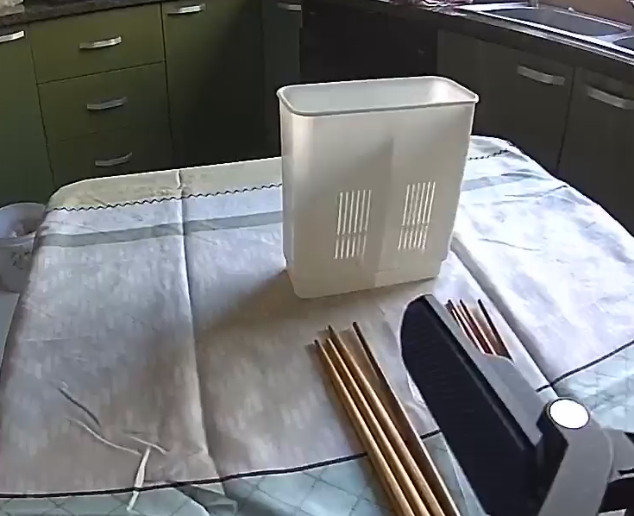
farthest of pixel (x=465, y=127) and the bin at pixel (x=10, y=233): bin at pixel (x=10, y=233)
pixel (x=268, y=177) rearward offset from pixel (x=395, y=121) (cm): 25
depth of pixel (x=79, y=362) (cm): 35
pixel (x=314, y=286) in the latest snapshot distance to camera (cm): 43
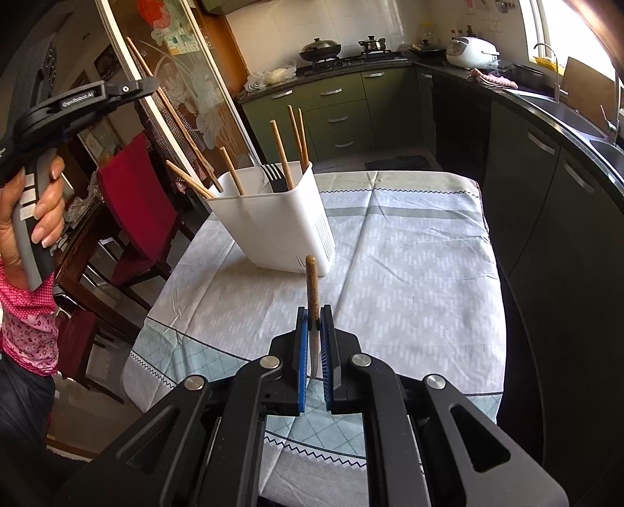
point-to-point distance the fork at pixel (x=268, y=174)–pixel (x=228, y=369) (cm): 27
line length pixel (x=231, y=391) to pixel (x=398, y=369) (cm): 23
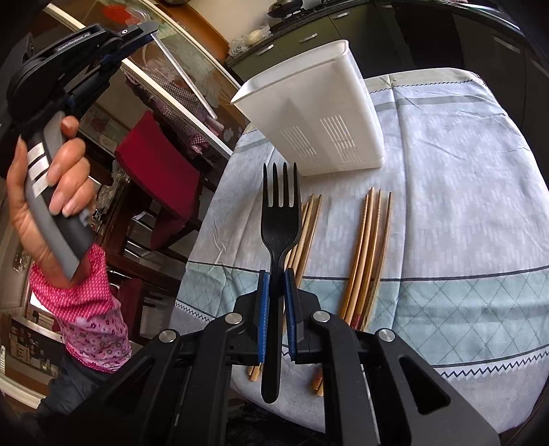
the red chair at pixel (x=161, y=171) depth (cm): 100
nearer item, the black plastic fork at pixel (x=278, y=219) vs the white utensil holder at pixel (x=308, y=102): black plastic fork
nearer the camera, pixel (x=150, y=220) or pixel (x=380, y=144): pixel (x=380, y=144)
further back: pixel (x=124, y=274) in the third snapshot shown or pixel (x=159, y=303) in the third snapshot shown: pixel (x=159, y=303) in the third snapshot shown
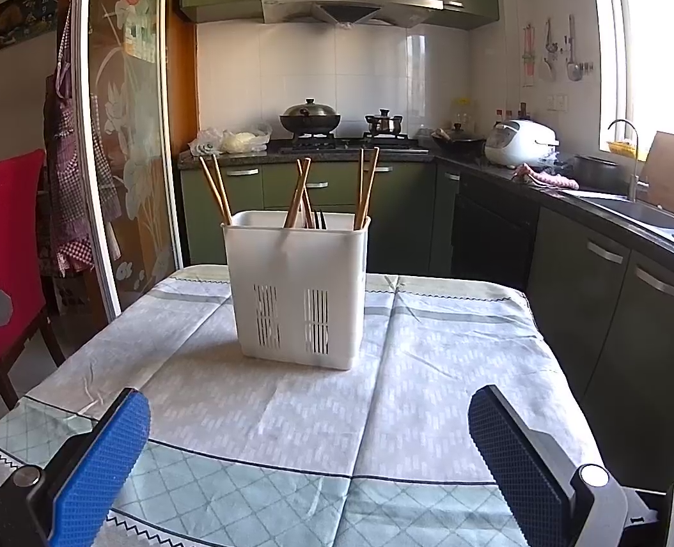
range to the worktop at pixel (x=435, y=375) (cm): 41
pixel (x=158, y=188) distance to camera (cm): 156
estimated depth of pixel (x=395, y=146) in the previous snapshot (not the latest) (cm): 24
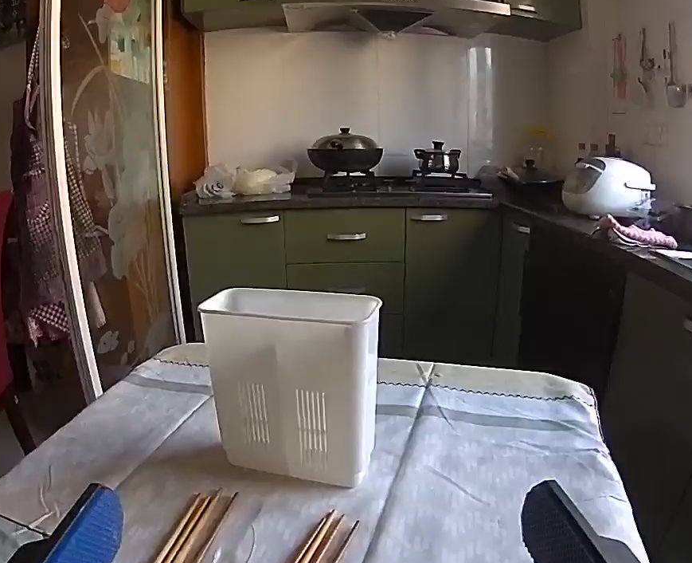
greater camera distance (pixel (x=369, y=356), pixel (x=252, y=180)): pixel (x=252, y=180)
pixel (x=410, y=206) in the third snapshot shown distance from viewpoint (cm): 20
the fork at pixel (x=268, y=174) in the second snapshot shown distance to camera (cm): 30
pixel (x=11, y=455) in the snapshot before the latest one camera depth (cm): 25
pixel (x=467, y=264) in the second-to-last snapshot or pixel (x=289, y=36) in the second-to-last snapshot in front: pixel (x=467, y=264) in the second-to-last snapshot
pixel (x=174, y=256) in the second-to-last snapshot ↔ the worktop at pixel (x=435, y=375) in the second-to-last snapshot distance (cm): 164
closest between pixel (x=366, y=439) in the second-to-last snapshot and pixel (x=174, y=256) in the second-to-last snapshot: pixel (x=366, y=439) in the second-to-last snapshot
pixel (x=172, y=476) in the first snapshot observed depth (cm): 29
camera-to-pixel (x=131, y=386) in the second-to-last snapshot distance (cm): 38
